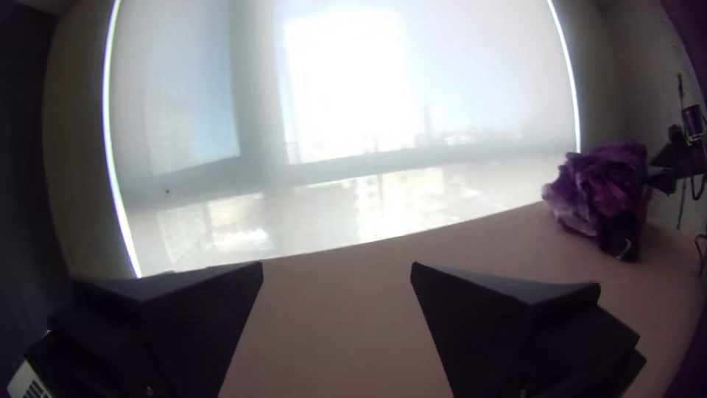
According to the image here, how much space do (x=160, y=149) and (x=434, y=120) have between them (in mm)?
829

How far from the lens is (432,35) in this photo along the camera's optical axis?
0.626 meters

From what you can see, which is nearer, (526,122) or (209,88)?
(209,88)

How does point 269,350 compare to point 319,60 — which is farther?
point 319,60

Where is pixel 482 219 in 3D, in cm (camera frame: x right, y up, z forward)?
(38.0, -3.9, 57.9)

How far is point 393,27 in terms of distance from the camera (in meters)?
0.612

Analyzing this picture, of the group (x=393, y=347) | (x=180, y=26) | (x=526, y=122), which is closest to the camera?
(x=393, y=347)

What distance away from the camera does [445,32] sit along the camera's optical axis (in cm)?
62.4

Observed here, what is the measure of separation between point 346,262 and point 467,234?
0.283 metres

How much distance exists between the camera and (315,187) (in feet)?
2.332

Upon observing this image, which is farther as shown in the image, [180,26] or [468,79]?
[468,79]

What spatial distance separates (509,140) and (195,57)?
1074 mm

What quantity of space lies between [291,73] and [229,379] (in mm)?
690

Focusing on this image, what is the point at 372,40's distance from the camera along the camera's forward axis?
0.620 metres

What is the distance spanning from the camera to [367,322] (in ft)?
1.016

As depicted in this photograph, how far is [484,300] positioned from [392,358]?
234 mm

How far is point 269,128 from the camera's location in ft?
2.156

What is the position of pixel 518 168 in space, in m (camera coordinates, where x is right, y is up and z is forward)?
(0.702, 0.136, 0.784)

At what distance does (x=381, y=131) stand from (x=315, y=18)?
1.284 ft

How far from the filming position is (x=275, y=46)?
1.946ft

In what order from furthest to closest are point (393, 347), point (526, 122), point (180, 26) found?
point (526, 122), point (180, 26), point (393, 347)

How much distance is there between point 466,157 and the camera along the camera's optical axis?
74.9cm

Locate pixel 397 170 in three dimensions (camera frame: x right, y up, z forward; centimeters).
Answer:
(18.2, 9.8, 73.1)
